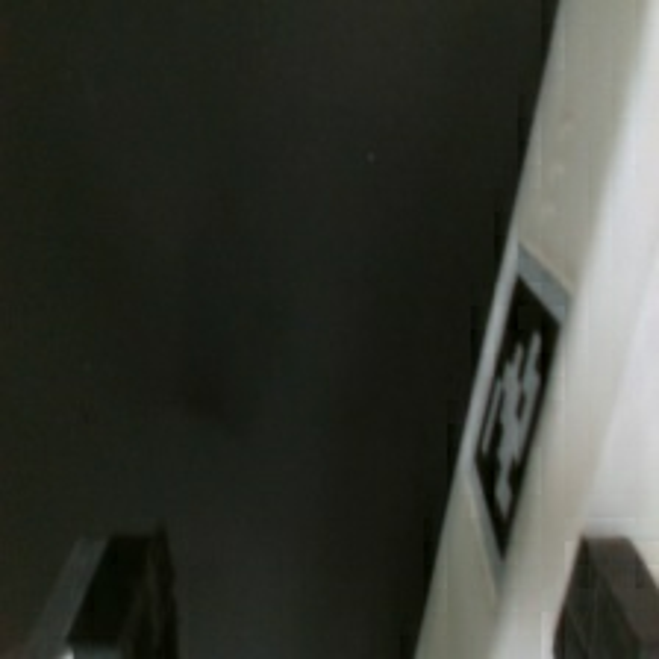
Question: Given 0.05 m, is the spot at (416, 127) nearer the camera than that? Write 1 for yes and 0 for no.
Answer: 0

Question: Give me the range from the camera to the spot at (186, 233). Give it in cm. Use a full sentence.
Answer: Along the camera's viewing axis, the spot at (186, 233) is 9.1 cm out.

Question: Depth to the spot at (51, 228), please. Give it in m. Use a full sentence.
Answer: Relative to the camera, the spot at (51, 228) sits at a depth of 0.094 m.

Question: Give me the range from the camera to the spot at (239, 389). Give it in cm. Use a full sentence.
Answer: Measured from the camera, the spot at (239, 389) is 9.4 cm away.

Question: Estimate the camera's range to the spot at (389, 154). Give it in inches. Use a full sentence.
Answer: The spot at (389, 154) has a depth from the camera of 3.3 in.

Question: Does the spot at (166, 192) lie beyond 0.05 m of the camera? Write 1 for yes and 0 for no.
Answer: 1

